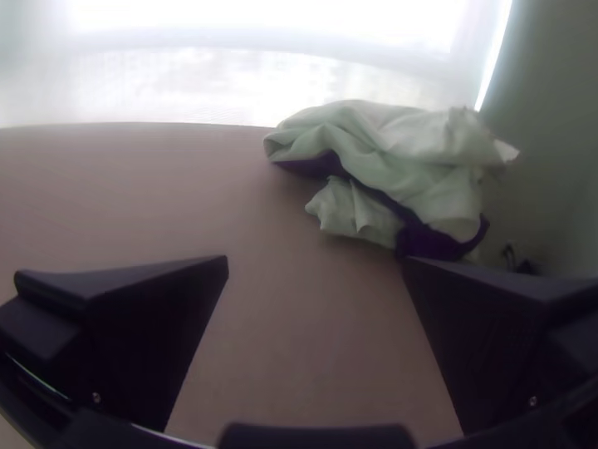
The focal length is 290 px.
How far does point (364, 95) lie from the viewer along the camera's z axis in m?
0.635

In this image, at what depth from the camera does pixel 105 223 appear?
0.281 meters

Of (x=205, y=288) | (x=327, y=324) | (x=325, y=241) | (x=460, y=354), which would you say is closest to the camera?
(x=460, y=354)

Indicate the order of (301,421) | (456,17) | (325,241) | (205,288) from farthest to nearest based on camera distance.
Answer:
1. (456,17)
2. (325,241)
3. (301,421)
4. (205,288)

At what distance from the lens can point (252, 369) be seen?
0.195 metres

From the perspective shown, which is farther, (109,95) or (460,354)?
(109,95)

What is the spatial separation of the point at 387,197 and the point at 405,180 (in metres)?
0.034

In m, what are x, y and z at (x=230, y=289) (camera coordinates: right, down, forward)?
(-0.062, 0.060, 0.249)

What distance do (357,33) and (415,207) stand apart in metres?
0.491

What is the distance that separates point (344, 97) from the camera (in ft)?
2.102

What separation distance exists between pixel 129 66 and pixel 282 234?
1.982ft

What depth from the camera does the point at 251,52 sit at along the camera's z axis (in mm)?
559

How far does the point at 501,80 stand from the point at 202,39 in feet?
2.605

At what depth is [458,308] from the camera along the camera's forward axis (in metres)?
0.069

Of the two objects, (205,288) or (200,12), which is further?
(200,12)

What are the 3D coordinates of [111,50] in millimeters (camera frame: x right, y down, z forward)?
(-483, -410, 498)

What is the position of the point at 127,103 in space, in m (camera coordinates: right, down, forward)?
(-0.449, -0.293, 0.589)

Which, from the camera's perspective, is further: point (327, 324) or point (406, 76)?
point (406, 76)

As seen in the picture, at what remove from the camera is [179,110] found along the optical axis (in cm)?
62.5

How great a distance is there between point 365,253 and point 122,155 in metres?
0.394

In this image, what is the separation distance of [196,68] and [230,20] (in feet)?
0.459

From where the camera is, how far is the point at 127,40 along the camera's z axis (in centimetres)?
49.1

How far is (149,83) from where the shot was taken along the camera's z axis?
57.2 centimetres
